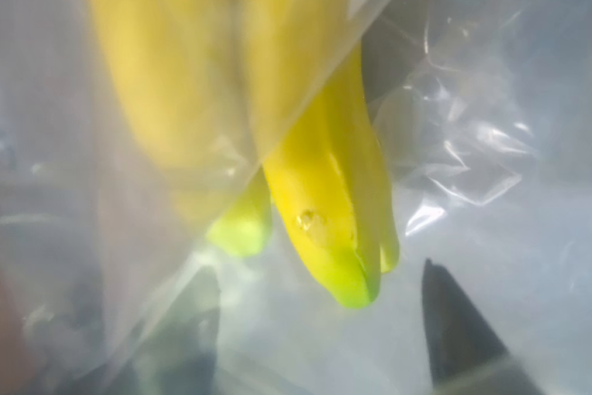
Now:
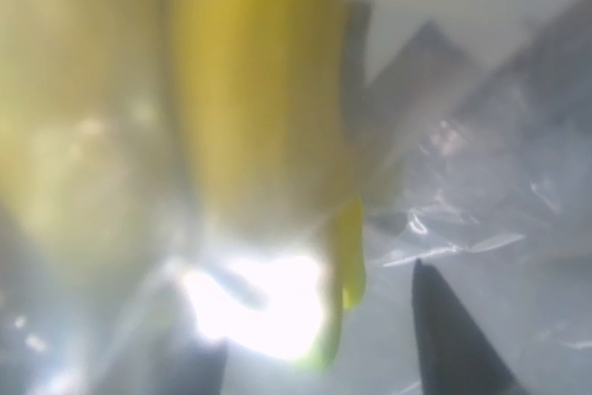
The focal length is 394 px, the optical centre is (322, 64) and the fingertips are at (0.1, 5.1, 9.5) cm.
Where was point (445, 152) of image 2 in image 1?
[447, 116]
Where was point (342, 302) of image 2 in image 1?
[380, 265]
